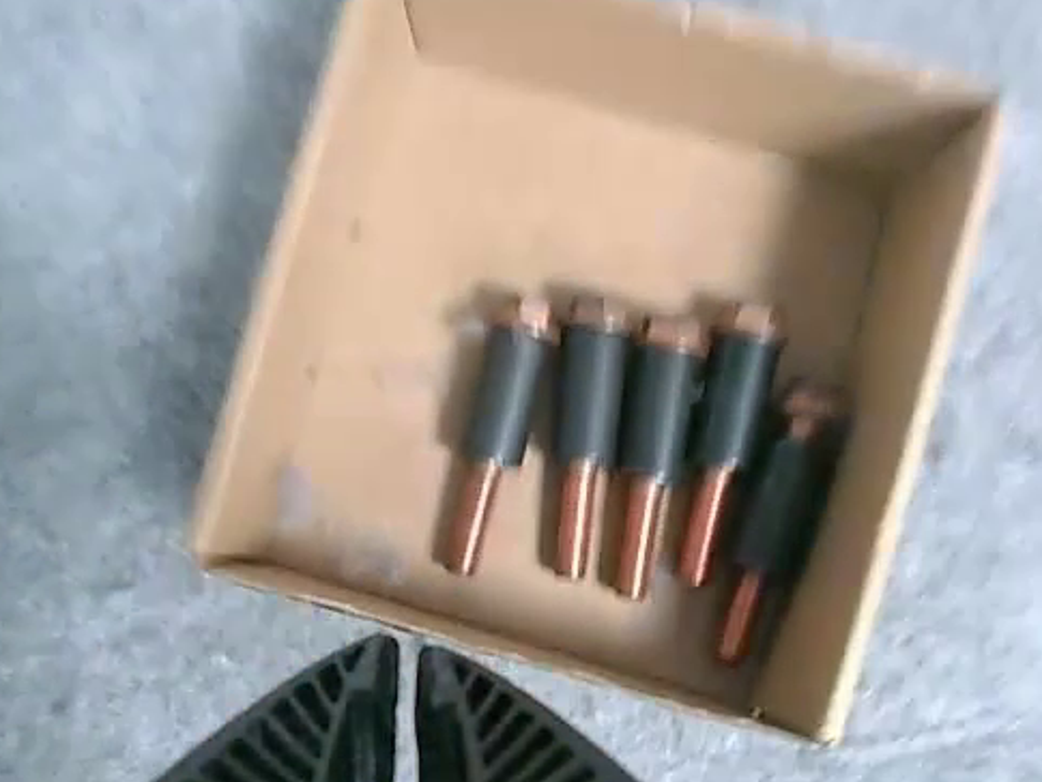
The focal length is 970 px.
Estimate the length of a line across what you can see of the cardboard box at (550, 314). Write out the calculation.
True size ≈ 15.2 cm
Edges: (273, 236), (928, 421)
Apparent size = sqrt((928 - 273)^2 + (421 - 236)^2) = 681 px
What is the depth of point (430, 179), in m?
0.270
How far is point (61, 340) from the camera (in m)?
0.272
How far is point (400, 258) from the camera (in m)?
0.269
